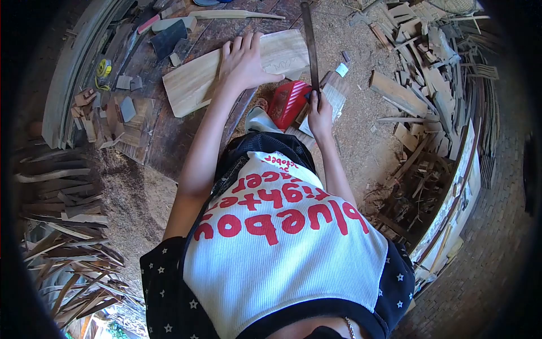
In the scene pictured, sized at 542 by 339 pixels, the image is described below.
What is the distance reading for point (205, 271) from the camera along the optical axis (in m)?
0.140

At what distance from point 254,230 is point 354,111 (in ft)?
4.661

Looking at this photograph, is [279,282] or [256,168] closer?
[279,282]

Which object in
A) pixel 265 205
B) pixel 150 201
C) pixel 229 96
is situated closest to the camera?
pixel 265 205

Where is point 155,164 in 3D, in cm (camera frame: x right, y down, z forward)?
(-28.5, -1.9, 34.7)

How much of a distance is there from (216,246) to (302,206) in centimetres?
10.7

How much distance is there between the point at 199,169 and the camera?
0.877 ft

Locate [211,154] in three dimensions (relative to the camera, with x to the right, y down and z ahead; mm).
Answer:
(-106, -31, 280)

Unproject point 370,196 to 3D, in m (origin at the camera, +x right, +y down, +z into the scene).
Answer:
(0.953, 0.237, 1.498)

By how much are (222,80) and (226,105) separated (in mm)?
52

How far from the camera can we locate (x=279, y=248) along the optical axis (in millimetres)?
164

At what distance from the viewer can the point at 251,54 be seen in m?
0.260

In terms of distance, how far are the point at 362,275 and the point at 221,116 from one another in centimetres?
30.3

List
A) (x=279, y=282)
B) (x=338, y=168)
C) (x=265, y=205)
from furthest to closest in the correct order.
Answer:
(x=338, y=168)
(x=265, y=205)
(x=279, y=282)

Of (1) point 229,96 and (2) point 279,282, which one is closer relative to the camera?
(2) point 279,282

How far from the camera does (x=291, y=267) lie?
154mm

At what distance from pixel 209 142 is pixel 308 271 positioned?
0.777 feet

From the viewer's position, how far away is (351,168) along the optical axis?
138.9 cm

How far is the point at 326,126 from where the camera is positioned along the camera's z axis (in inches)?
14.35

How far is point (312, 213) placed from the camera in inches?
7.49

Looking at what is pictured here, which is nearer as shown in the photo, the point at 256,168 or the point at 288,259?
the point at 288,259

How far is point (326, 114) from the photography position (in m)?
0.354

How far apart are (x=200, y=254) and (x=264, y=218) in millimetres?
79
